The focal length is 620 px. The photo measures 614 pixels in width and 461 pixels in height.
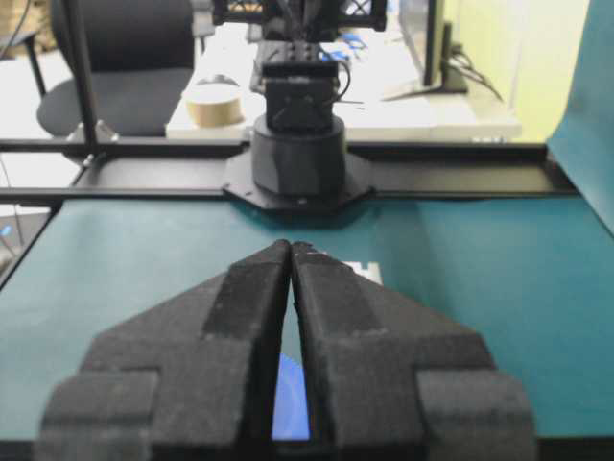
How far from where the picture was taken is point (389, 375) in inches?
3.13

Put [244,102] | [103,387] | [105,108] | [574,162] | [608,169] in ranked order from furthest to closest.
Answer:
1. [105,108]
2. [244,102]
3. [574,162]
4. [608,169]
5. [103,387]

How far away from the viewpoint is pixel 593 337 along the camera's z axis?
586mm

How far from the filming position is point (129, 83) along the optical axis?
2076 mm

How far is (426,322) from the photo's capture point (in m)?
0.093

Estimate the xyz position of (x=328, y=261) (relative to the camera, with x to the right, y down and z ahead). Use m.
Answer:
(0.005, 0.005, 0.132)

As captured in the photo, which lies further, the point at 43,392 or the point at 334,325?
the point at 43,392

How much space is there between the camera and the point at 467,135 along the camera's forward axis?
1.123 m

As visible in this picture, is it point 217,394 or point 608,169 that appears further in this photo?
point 608,169

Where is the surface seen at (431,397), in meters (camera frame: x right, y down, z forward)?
(0.016, 0.020, 0.078)

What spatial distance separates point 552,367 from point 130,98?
1.673m

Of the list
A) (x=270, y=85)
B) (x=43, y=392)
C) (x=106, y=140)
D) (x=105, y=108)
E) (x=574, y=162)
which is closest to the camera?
(x=43, y=392)

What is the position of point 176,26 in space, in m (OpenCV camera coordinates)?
(-0.428, -0.718, 2.097)

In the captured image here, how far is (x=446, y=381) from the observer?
0.079 meters

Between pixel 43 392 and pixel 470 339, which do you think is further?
pixel 43 392

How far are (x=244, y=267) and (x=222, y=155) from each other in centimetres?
85.5

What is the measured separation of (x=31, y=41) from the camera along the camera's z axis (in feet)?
6.953

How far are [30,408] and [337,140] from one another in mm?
450

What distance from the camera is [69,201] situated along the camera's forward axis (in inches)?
32.62

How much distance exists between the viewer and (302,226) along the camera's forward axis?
30.43 inches

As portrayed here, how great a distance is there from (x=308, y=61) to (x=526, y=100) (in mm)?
935

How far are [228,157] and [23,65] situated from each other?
2.450m

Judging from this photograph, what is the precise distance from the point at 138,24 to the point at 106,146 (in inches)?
50.48
